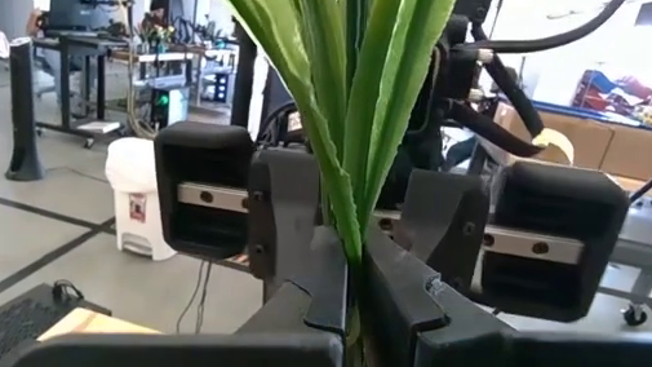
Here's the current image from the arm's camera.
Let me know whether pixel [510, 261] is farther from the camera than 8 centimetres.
Yep.

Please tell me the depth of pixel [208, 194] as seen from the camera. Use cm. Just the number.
18.6

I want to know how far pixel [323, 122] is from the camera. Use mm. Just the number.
93

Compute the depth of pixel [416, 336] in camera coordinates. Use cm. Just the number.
6.1

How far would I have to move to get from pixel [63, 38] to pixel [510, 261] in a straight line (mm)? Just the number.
4083

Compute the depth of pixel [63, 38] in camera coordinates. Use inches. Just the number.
132.0

